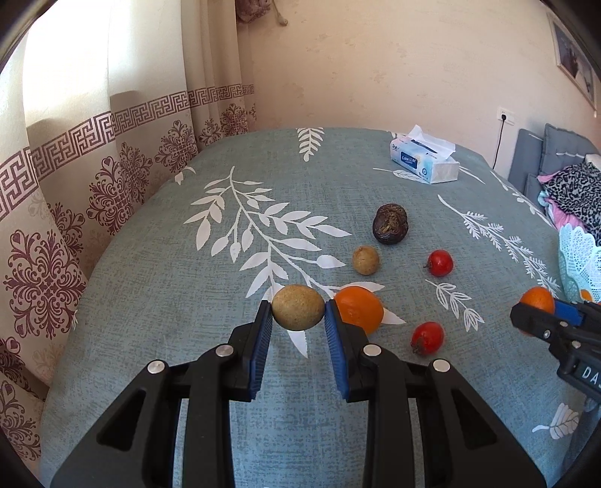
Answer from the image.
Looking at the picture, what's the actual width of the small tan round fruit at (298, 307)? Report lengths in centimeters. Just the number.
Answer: 2.7
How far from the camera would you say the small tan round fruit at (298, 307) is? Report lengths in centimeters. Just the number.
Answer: 11.3
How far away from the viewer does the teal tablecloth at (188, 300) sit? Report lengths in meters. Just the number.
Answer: 0.197
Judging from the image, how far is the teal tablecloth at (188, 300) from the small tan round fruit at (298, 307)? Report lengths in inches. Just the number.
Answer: 5.3
